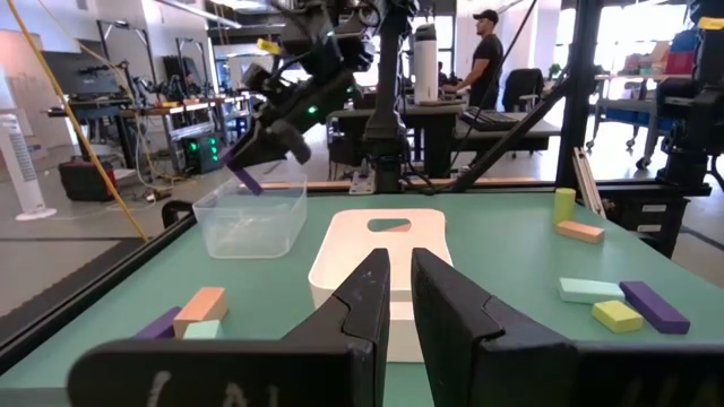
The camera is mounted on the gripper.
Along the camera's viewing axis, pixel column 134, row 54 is 13.6 feet out.
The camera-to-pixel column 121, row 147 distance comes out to 12.3 feet.
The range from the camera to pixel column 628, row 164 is 11.9 feet.
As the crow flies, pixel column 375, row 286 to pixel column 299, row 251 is 1.6 feet.
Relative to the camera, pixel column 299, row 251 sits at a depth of 1.8 feet.
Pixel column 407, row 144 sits 2.4 feet from the camera.
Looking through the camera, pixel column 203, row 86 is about 14.5 feet away.
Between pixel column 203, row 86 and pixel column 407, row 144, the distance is 14.5 feet.
